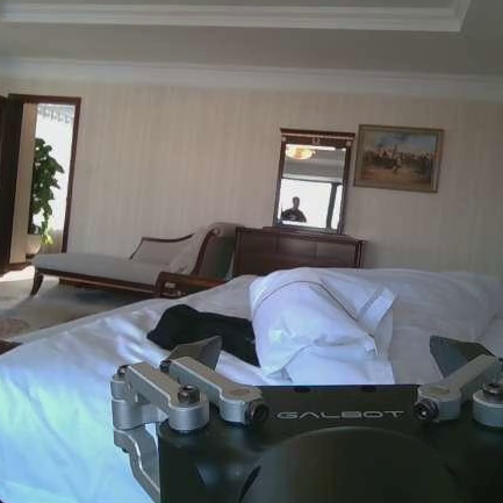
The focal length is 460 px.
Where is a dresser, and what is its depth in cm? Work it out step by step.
Position in the image: (270, 249)
Opposite edges: (236, 252), (363, 252)
Size in pixels = 363 - 236 = 127 px
Physical size ≈ 113.8 cm
Distance from the camera = focal length × physical size / size in pixels = 460 × 113.8 / 127 = 412.2 cm
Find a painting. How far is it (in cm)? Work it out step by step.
Position in the image: (399, 158)
Opposite edges: (357, 155), (440, 161)
Size in pixels = √((440 - 357)² + (161 - 155)²) = 83 px
Physical size ≈ 78.0 cm
Distance from the camera = focal length × physical size / size in pixels = 460 × 78.0 / 83 = 432.3 cm
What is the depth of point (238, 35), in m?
3.812
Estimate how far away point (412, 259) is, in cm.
432.7
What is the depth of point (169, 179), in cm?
478.9
